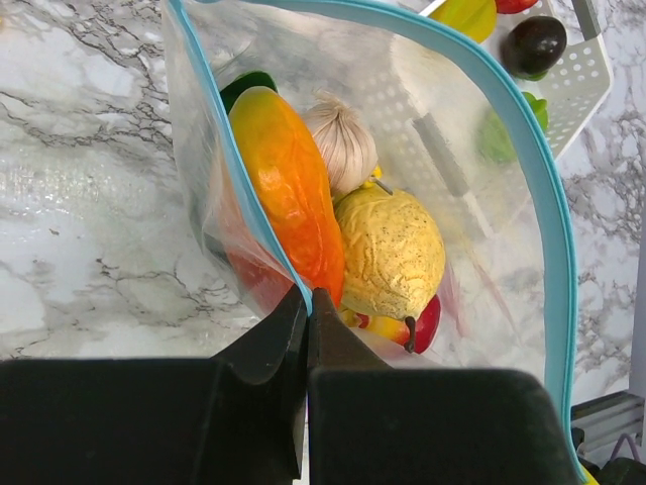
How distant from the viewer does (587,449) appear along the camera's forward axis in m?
0.659

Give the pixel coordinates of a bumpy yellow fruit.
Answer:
[389, 248]

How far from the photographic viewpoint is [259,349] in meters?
0.086

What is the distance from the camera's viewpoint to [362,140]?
20.3 centimetres

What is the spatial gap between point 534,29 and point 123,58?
0.427 metres

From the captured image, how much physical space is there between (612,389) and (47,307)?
846mm

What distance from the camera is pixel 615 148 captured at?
0.650 metres

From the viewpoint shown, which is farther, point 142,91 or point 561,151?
point 561,151

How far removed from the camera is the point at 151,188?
0.975 ft

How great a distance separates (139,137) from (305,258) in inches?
8.08

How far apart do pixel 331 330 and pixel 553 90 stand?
564 mm

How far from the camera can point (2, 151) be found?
25.1cm

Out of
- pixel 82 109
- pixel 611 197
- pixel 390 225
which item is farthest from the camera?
pixel 611 197

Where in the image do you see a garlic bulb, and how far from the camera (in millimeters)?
(343, 141), 196 millimeters

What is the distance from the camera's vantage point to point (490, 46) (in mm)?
470

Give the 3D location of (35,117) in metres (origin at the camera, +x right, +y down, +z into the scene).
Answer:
(-0.192, -0.086, 0.259)

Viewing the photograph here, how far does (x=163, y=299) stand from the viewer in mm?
306

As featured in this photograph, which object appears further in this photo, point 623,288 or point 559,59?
point 623,288

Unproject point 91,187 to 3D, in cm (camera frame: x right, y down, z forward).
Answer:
(-16.6, -4.2, 27.7)
